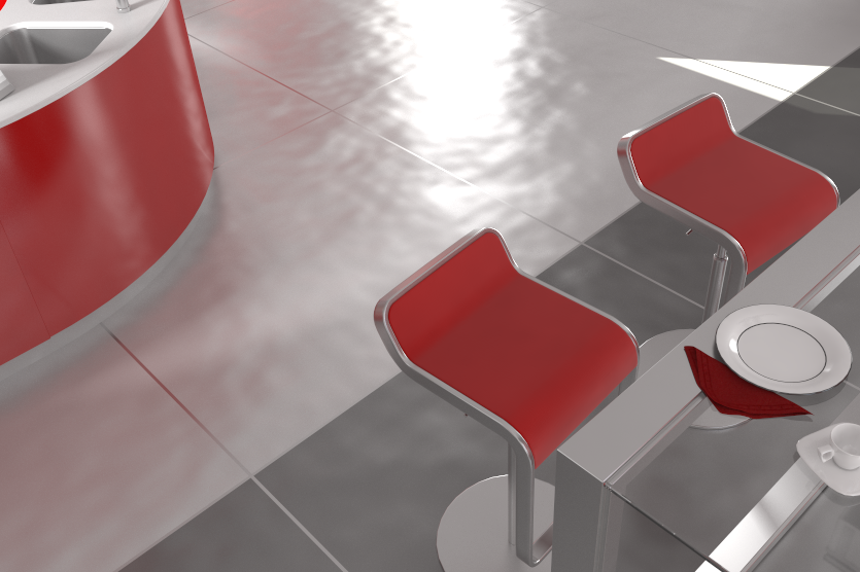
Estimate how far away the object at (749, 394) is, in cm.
147.9
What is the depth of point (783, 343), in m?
1.534
